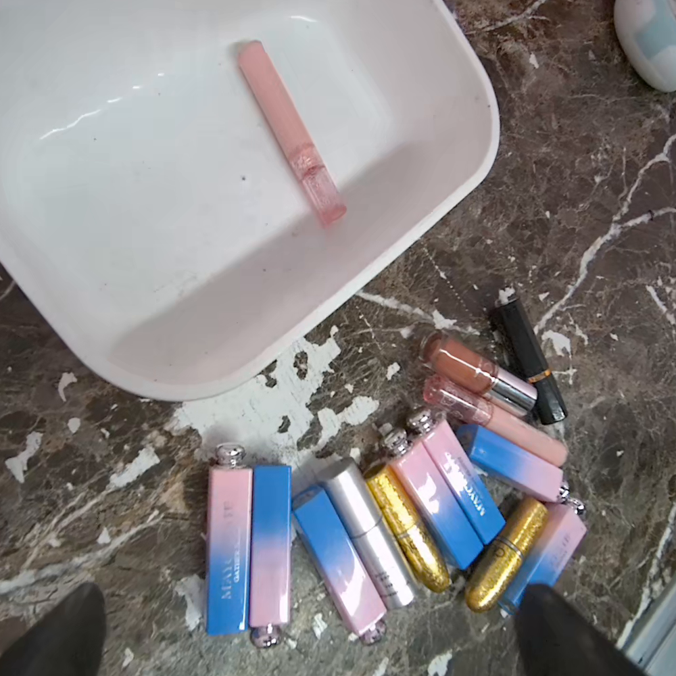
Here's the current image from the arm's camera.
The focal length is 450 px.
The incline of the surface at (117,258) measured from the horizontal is 1°.
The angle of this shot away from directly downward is 25°.
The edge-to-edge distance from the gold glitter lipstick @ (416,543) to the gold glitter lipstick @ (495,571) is 2.0cm.
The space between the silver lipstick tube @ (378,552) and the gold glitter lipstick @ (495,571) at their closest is 4.4cm.
